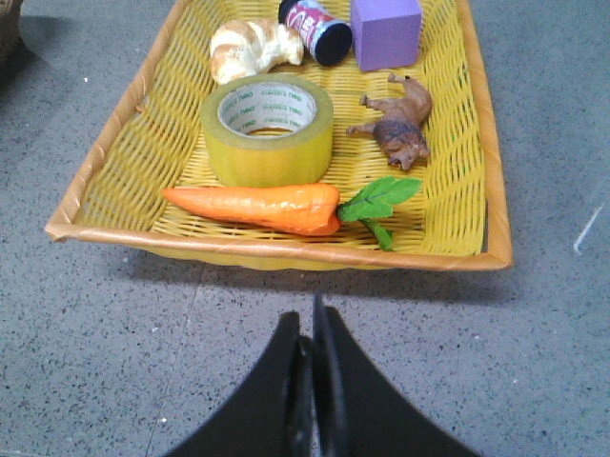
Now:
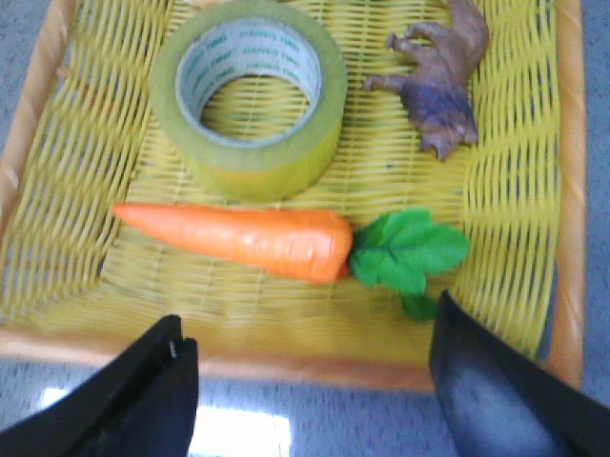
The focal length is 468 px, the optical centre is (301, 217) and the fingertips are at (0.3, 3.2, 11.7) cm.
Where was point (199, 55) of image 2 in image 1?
[234, 102]
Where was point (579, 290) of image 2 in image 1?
[503, 206]
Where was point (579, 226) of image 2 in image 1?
[498, 172]
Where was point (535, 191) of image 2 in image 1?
[468, 166]
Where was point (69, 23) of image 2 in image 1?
[147, 86]
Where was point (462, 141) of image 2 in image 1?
[418, 155]
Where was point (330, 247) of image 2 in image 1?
[323, 196]
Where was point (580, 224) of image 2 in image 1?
[499, 171]
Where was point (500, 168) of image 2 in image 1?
[446, 165]
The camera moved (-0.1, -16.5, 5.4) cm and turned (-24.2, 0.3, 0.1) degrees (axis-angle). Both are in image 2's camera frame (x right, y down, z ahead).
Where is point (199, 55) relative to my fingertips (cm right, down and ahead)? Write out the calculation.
In image 1: (234, 102)
Lens distortion: small
Without the rotation = (234, 102) rotated by (24.2, -0.3, -0.1) degrees = (215, -149)
Parallax in y = -149 − 55 = -204 px
Pixels from centre = -149 − 217 = -366 px
Depth = (focal length × move down − pixels from centre × move ahead) ÷ parallax = (468 × (-16.5) − (-366) × 5.4) ÷ (-204) = (-7722 − (-1976.4)) ÷ (-204) = -5745.6 ÷ (-204) = 28.2 cm
Right of the camera = (x − centre x) × depth ÷ focal length = (199 − 301) × 28.2 ÷ 468 = -6.1 cm
Down from the camera = (y − centre y) × depth ÷ focal length = (55 − 217) × 28.2 ÷ 468 = -9.8 cm
Offset = (right, down, depth) − fingertips = (-6.1, -9.8, 28.2) − (0.3, 3.2, 11.7) = (-6.4, -13.0, 16.5) cm
If I closed now, would that point be between the fingertips? no
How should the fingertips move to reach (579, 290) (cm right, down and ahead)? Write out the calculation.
In image 1: (503, 206)
Lens distortion: small
Without the rotation = (503, 206) rotated by (24.2, -0.3, -0.1) degrees = (521, -7)
Parallax in y = -7 − 290 = -297 px
Pixels from centre = -7 − 217 = -224 px
Depth = (focal length × move down − pixels from centre × move ahead) ÷ parallax = (468 × (-16.5) − (-224) × 5.4) ÷ (-297) = (-7722 − (-1209.6)) ÷ (-297) = -6512.4 ÷ (-297) = 21.9 cm
Right of the camera ≈ 12.8 cm
Down from the camera ≈ 3.4 cm
Offset = (right, down, depth) − fingertips = (12.8, 3.4, 21.9) − (0.3, 3.2, 11.7) = (12.5, 0.2, 10.2) cm
If I closed now, would that point be between the fingertips? no
